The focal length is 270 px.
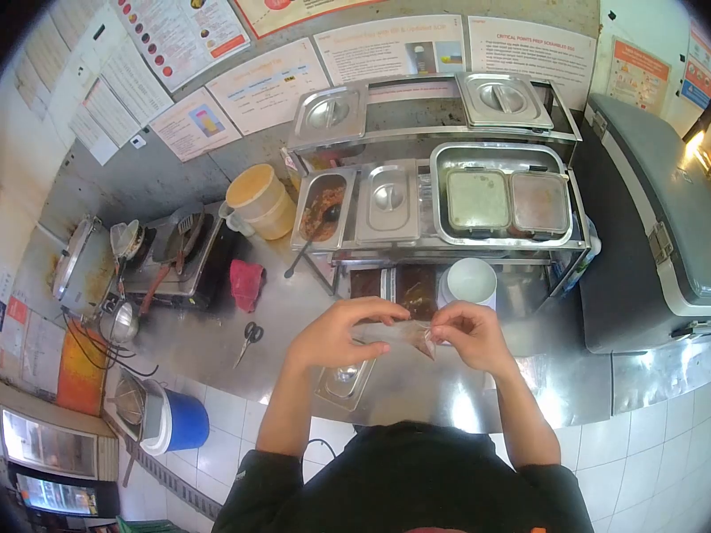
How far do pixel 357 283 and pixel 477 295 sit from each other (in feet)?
0.95

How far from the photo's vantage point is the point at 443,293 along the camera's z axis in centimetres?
59.9

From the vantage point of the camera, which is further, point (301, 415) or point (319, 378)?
point (319, 378)

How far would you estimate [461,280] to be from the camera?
1.817ft

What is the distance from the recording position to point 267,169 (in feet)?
2.35

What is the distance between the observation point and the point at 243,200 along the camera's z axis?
2.305 ft

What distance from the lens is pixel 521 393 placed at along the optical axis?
28.7 centimetres

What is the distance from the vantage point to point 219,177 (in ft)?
2.77

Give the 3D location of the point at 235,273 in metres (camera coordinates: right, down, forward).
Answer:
(-0.377, 0.018, 0.798)

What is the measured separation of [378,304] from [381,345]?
0.167ft

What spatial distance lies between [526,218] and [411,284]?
1.043 feet

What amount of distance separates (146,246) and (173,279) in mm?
455

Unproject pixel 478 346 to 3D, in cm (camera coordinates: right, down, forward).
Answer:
(15.0, 9.7, 30.1)

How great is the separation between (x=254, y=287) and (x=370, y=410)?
475 mm

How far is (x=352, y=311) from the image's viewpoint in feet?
1.02

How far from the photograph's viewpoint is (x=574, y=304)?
0.50 metres

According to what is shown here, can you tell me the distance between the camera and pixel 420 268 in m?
0.64

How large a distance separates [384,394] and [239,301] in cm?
48.3

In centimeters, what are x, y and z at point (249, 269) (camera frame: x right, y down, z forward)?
(-32.8, 0.7, 80.5)
